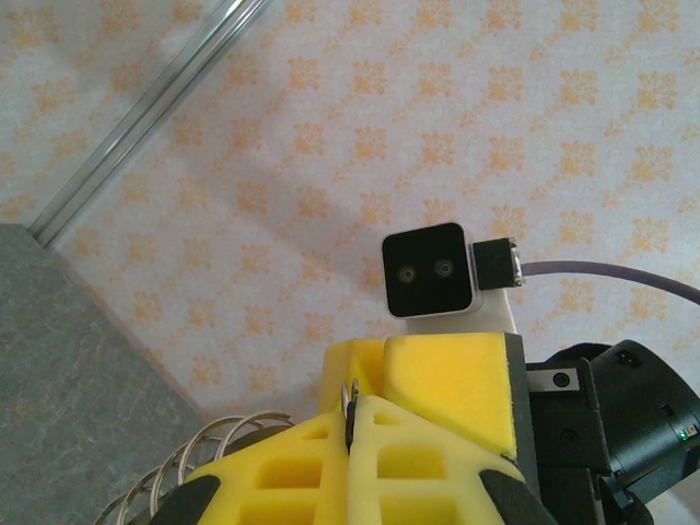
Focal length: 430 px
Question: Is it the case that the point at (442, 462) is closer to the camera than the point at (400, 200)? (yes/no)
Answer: Yes

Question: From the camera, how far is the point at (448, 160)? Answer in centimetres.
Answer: 60.9

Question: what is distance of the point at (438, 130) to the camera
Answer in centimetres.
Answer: 60.6

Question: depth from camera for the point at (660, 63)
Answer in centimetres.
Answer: 55.4

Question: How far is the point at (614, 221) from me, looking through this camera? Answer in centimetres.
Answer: 58.4

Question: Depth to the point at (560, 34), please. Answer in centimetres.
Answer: 56.9

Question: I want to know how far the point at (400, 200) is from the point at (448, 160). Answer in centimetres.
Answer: 8.8

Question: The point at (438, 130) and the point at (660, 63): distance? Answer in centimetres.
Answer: 29.2

